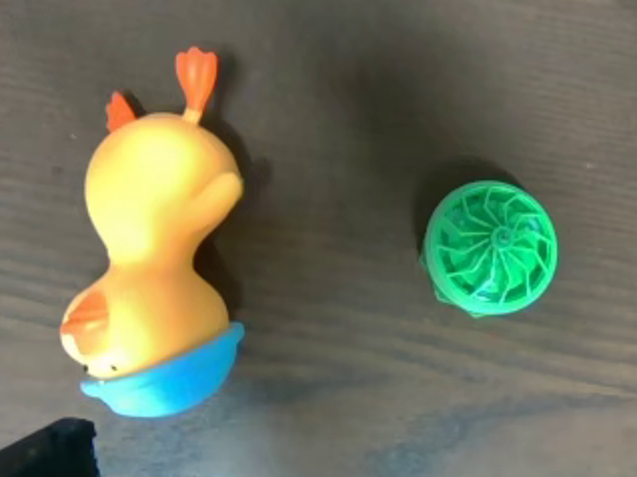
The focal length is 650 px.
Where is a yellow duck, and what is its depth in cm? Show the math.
Pixel: (151, 337)
Opposite edges: (151, 115), (151, 415)
Apparent size = 415 − 115 = 300 px
Real size ≈ 10.1 cm
Depth = focal length × real size ÷ apparent size = 650 × 10.1 ÷ 300 = 21.9 cm
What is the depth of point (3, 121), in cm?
25.6
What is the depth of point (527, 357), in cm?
26.7
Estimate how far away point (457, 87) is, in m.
0.29
